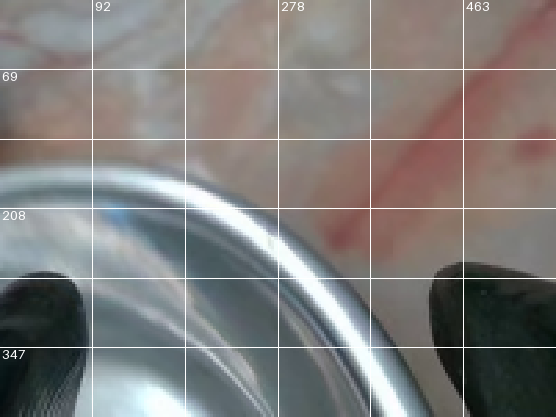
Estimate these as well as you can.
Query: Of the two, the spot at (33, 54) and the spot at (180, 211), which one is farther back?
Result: spot at (33, 54)
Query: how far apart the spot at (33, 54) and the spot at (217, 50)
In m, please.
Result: 0.083
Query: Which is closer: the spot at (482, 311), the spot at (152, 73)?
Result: spot at (482, 311)
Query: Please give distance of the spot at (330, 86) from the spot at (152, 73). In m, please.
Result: 0.067
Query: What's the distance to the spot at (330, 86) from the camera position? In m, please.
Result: 0.205
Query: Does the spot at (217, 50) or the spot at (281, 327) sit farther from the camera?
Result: spot at (217, 50)
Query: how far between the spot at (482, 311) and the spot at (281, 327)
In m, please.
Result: 0.040
